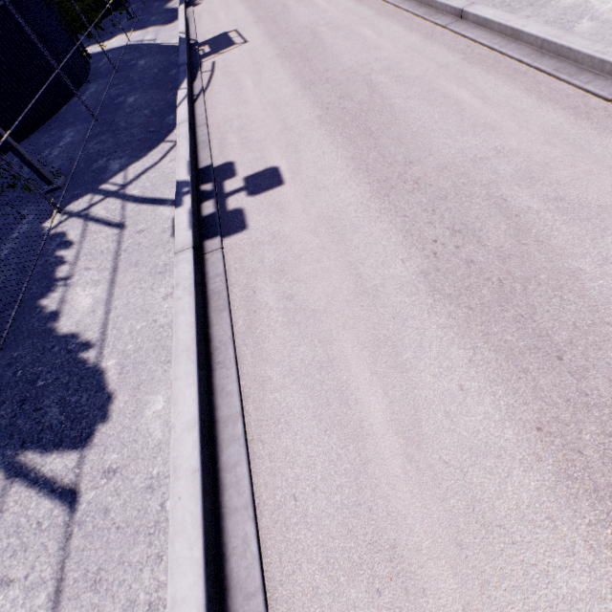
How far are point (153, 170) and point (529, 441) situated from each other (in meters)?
9.10

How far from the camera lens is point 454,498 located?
2.60 metres

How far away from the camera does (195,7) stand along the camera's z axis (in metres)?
18.0

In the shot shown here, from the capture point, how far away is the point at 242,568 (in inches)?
104

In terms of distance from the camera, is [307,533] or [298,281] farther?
[298,281]

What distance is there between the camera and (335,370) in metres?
3.49

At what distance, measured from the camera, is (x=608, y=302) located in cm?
316

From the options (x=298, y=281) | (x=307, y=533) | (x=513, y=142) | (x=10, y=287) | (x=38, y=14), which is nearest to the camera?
(x=307, y=533)

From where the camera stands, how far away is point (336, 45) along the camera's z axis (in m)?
9.02

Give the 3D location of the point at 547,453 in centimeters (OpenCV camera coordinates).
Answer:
(206, 126, 261)

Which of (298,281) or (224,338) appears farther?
(298,281)

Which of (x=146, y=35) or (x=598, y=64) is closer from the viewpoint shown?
(x=598, y=64)

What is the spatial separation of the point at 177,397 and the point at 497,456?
326cm

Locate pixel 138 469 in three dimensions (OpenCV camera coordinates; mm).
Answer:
(-2001, 1944, 3648)

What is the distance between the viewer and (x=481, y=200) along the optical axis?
4.34m

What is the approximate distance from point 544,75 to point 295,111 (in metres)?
4.97

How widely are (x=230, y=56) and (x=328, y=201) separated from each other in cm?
970

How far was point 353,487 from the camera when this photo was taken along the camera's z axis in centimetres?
283

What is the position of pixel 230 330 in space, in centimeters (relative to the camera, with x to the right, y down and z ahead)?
(-101, 33, 411)

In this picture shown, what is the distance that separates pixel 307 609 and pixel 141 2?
121 feet

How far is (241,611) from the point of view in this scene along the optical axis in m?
2.49

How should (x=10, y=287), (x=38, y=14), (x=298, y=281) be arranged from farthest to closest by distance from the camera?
(x=38, y=14) > (x=10, y=287) > (x=298, y=281)

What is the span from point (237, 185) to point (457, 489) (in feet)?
19.6
